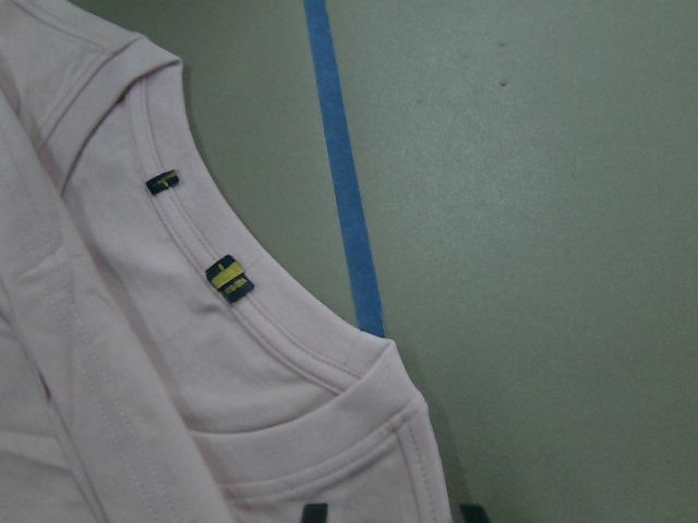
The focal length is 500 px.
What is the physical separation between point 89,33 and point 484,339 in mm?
218

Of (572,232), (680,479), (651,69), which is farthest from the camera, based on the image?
(651,69)

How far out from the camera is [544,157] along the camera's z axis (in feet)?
0.671

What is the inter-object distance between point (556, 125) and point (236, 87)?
0.449ft

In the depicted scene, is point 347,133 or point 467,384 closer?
point 467,384

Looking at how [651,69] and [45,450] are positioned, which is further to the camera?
[651,69]

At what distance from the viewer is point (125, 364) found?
0.176 m

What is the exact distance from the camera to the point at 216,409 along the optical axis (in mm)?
173

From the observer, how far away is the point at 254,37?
228 millimetres

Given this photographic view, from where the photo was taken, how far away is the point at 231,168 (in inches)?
8.12

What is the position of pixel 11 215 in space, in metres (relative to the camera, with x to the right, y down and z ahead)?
(-0.128, -0.017, 0.190)

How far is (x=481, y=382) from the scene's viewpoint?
176 millimetres

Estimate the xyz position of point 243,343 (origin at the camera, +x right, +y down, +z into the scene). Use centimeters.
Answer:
(-3.8, 3.0, 18.0)

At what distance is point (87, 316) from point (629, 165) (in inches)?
8.52

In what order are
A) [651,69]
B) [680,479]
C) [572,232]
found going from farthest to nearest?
[651,69] → [572,232] → [680,479]

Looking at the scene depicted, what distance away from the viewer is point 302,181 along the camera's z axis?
203 millimetres

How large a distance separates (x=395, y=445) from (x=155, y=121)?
161 millimetres

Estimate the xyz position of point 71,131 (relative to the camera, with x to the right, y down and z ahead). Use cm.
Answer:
(-11.7, -5.4, 21.2)

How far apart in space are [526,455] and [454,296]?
58 millimetres

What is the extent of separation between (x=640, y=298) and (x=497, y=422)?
0.233 ft

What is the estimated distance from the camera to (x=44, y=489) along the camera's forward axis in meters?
0.165

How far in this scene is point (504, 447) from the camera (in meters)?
0.169

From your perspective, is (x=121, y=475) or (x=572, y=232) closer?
(x=121, y=475)
